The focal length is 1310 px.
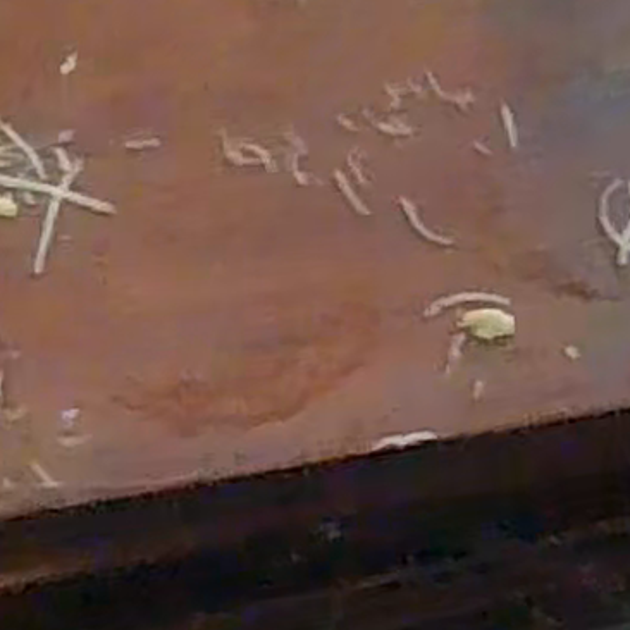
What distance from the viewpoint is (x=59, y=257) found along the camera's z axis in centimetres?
30.0

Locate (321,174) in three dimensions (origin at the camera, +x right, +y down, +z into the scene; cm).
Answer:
(0.1, -3.5, 32.6)

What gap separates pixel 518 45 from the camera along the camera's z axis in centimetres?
36.5

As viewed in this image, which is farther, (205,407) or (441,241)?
(441,241)

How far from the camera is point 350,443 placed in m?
0.271

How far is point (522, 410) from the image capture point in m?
0.279

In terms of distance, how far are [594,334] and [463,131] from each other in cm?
7.3

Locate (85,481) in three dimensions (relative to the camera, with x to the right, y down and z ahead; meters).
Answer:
(-0.045, 0.033, 0.264)

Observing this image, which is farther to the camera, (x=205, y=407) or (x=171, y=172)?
(x=171, y=172)

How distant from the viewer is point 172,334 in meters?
0.287

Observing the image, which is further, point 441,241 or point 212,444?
point 441,241

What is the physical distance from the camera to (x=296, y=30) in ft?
1.194

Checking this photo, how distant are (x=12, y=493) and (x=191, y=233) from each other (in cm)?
7.8

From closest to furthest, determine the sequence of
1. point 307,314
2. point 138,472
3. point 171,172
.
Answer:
point 138,472 → point 307,314 → point 171,172

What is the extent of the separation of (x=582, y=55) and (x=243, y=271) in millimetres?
128

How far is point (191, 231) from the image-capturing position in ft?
1.016

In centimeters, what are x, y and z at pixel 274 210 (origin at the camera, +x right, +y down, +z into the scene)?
(-1.0, -2.5, 31.7)

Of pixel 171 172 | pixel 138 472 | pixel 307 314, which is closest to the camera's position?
pixel 138 472

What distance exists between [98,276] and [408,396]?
0.076m

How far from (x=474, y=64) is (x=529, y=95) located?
0.019 meters

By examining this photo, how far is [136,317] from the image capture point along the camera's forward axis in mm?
290

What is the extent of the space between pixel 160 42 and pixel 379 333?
119mm

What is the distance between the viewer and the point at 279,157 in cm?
32.9
